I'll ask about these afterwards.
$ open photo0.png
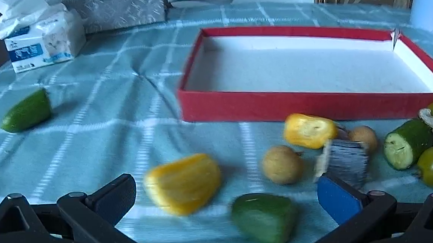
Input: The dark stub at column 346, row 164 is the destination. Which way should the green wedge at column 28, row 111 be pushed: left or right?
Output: right
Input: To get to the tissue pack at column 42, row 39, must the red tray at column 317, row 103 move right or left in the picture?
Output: left
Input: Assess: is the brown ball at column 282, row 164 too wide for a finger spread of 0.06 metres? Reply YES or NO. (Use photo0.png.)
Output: NO.
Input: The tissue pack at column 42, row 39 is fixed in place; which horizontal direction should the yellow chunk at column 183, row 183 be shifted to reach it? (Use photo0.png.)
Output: left
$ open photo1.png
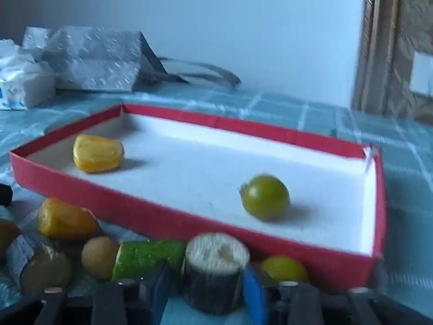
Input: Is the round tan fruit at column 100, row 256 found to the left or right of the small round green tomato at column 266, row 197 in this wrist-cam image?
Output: left
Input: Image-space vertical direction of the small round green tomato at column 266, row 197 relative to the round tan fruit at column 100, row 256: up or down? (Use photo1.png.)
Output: up
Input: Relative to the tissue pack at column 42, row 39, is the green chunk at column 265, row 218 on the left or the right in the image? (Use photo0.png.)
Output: right
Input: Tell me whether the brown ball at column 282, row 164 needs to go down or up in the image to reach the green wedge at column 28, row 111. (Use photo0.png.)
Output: up
